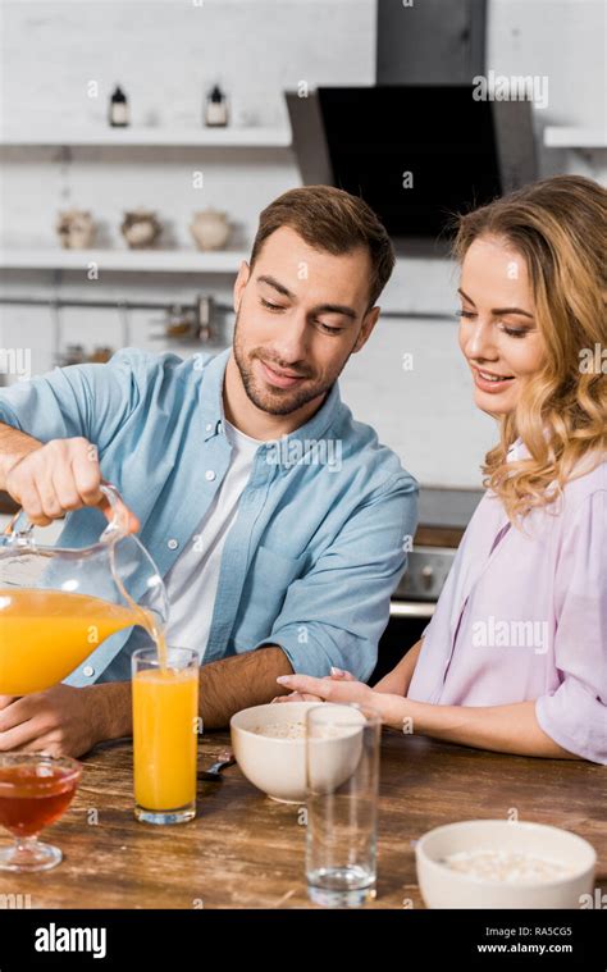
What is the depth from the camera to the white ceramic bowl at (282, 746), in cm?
130.7
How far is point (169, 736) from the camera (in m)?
1.277
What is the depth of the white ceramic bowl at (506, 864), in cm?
105.4
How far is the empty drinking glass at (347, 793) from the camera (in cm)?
111.5
